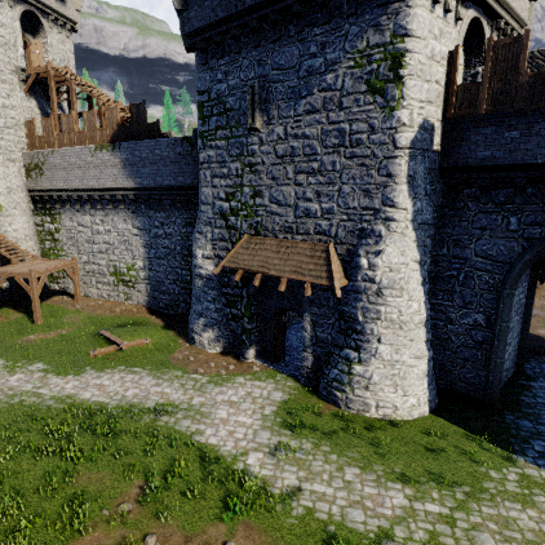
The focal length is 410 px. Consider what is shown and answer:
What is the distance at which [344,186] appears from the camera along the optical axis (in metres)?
14.9

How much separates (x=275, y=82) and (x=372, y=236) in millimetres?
7008

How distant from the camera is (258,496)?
35.2ft

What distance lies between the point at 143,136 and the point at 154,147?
1.62 metres

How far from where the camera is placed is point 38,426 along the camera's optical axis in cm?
1315

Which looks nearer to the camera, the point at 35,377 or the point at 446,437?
the point at 446,437

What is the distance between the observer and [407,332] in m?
14.5

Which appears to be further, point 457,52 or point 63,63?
point 63,63

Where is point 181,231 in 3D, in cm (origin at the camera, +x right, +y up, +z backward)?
(-530, 232, -2336)

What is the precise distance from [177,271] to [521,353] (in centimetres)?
1722

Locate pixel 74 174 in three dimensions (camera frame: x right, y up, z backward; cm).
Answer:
(-1278, 627, -2537)

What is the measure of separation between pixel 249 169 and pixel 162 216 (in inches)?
332

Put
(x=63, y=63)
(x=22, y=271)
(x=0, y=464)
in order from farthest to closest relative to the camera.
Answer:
(x=63, y=63)
(x=22, y=271)
(x=0, y=464)

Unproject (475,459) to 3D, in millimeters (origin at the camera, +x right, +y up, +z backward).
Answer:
(5882, -5502, -12838)

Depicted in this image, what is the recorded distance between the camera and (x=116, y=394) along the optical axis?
15534 millimetres

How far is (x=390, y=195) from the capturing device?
13931 mm

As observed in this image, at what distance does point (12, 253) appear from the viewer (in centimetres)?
2602

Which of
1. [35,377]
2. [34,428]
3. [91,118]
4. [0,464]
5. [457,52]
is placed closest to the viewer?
[0,464]

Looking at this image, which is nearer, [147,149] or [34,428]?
[34,428]

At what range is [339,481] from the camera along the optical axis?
1150 centimetres

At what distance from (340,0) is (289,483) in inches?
586

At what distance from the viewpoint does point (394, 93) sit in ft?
43.9

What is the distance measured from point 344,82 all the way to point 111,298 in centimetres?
1984
